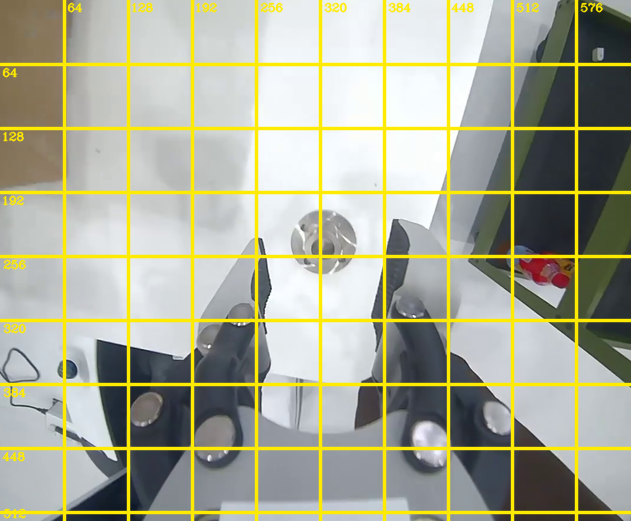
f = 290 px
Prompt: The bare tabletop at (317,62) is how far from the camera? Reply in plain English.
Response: Along the camera's viewing axis, the bare tabletop at (317,62) is 20.2 centimetres out.

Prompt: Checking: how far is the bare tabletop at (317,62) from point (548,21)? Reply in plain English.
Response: The distance separating the bare tabletop at (317,62) and point (548,21) is roughly 92.1 centimetres.

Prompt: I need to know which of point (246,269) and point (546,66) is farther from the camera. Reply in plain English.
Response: Given point (246,269) and point (546,66), the farther one from the lens is point (546,66).

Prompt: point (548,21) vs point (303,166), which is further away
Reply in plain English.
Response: Comparing how far point (548,21) and point (303,166) are from the camera, the farther is point (548,21).

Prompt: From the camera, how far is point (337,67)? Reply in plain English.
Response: The distance from the camera to point (337,67) comes out to 20.3 centimetres.

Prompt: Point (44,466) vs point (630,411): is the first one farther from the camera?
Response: yes

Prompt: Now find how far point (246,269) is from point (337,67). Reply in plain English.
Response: Measured in 3D, the distance from point (337,67) to point (246,269) is 17.9 centimetres.

